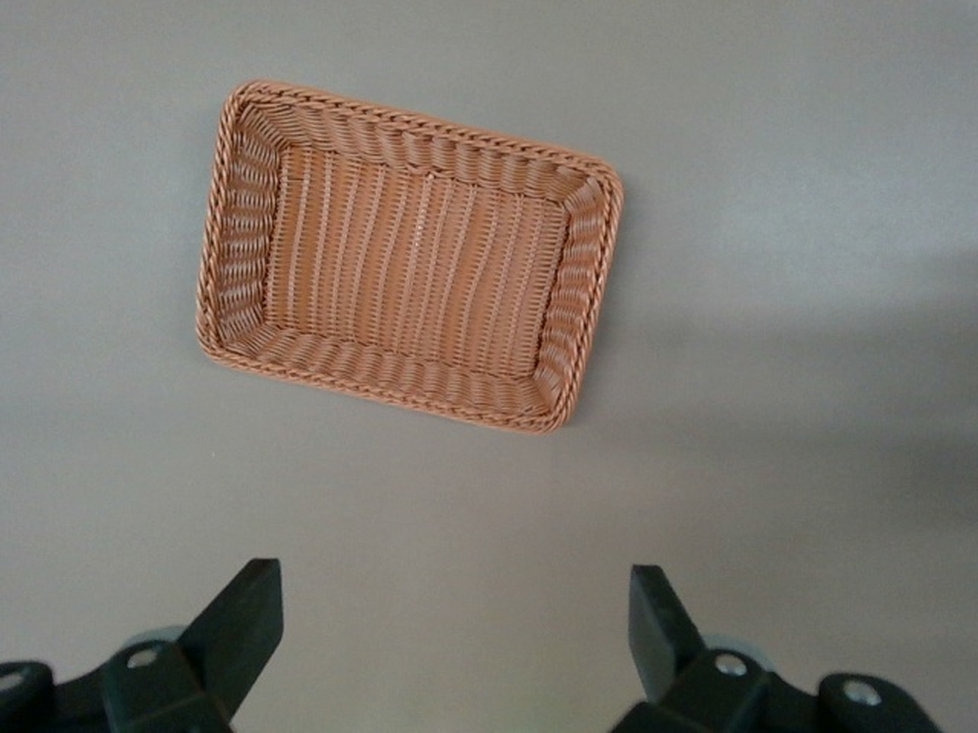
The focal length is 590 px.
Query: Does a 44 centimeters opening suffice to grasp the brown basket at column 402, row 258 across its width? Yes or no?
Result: yes
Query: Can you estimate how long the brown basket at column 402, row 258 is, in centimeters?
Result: approximately 34.2 centimeters
